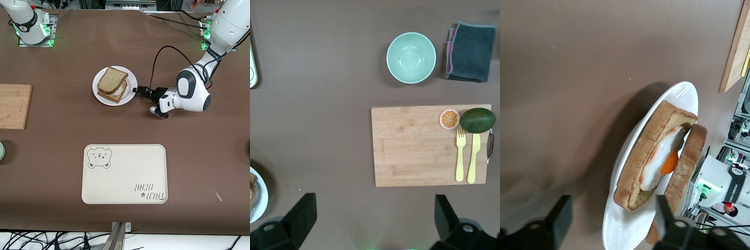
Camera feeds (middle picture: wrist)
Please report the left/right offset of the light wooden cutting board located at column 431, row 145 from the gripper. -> Right by 13.0 cm
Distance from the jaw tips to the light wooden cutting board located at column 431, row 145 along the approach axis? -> Roughly 40.4 cm
